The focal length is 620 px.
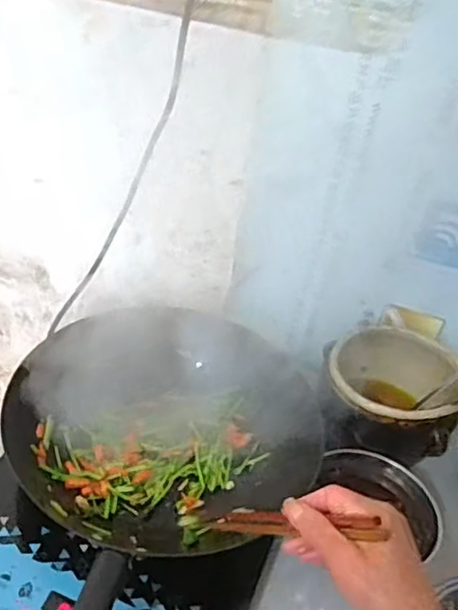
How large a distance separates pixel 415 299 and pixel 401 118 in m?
0.208

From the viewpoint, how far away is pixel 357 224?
0.724 m

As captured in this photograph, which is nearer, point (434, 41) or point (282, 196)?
point (434, 41)

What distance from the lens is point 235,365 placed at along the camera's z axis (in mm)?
694

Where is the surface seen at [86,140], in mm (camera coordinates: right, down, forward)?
(-182, -200, 793)

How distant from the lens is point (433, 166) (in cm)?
65.4

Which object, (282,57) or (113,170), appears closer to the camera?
(282,57)

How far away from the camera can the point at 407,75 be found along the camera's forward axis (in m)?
0.624

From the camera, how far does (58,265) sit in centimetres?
92.5

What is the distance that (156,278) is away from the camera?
873 mm

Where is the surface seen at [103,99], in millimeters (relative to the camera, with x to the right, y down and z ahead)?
(-150, -234, 747)

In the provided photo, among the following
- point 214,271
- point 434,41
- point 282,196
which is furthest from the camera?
point 214,271

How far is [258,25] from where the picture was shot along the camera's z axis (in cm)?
64.6

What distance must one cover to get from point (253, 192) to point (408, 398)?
30.1 centimetres

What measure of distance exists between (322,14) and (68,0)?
273 millimetres

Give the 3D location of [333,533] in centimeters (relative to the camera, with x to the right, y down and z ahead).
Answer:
(6.9, 15.4, 40.8)

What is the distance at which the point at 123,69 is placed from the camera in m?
0.709

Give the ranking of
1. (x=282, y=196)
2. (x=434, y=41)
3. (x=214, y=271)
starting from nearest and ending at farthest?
(x=434, y=41) → (x=282, y=196) → (x=214, y=271)

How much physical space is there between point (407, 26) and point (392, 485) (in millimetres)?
429

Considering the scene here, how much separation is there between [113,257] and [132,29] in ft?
0.977

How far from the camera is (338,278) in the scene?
0.764 m

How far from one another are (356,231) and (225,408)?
0.800 ft
